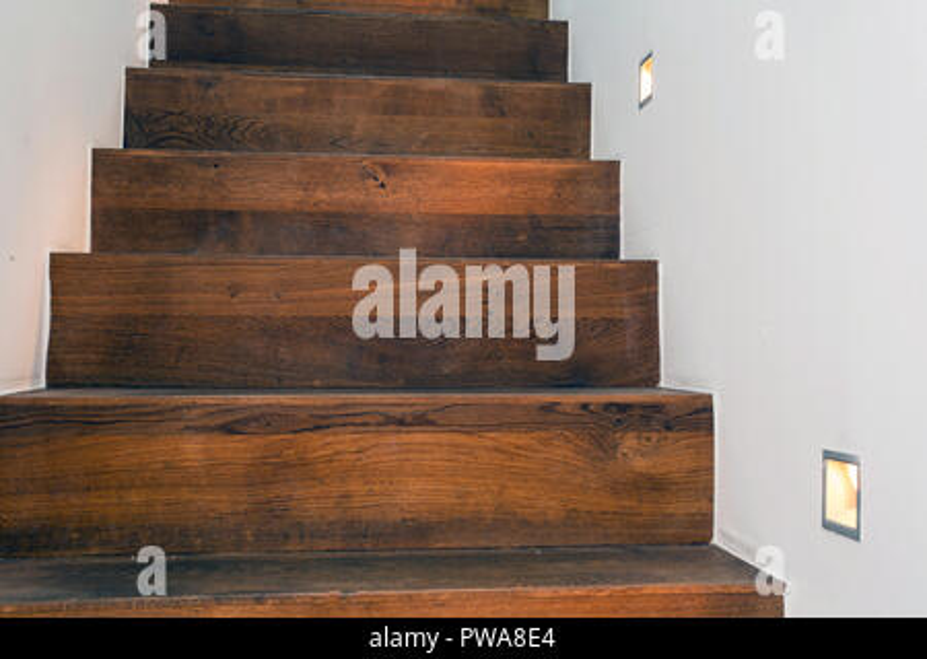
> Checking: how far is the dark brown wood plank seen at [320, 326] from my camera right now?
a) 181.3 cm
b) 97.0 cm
a
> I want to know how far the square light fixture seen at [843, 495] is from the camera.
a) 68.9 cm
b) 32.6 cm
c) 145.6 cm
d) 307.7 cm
c
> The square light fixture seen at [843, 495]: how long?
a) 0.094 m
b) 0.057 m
a
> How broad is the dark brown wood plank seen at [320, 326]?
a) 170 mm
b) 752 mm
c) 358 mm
a
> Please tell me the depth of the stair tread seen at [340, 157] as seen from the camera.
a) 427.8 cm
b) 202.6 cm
b
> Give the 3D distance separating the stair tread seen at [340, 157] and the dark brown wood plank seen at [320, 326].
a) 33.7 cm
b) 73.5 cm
a
